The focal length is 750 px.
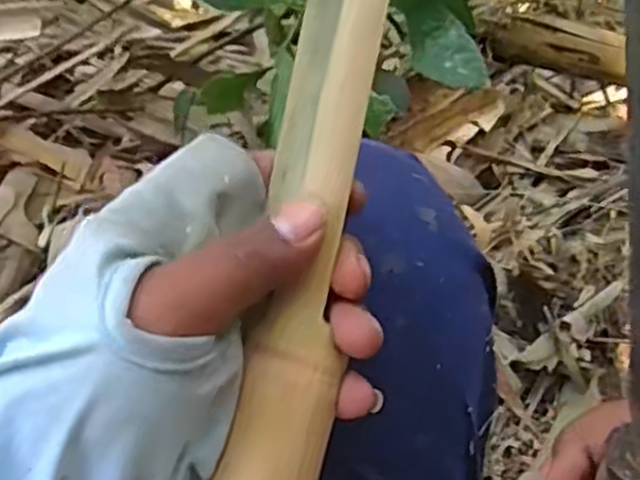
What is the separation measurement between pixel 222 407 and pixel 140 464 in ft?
0.099

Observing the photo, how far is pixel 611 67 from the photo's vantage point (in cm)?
104.9

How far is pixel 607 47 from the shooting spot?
1002mm

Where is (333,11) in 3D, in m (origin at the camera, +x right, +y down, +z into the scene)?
(0.006, -0.073, 0.260)

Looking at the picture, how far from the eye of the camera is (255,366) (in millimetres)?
244

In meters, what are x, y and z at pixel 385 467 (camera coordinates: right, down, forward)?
(0.026, 0.091, 0.289)

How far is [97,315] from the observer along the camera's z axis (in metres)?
0.216

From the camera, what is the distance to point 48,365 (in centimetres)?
21.6

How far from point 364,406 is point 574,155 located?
811 mm

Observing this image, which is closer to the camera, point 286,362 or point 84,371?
point 84,371

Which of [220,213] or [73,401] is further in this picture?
[220,213]

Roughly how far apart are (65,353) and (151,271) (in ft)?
0.107

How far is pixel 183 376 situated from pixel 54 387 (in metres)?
0.034

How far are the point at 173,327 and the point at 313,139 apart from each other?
7.8 cm

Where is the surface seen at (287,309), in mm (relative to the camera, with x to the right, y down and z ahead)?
(-10, 23, 245)

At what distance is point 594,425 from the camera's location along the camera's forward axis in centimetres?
22.7

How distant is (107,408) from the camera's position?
0.212 metres

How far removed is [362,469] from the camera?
286mm

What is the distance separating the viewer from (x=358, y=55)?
25.3 cm

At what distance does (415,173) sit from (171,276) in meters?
0.147
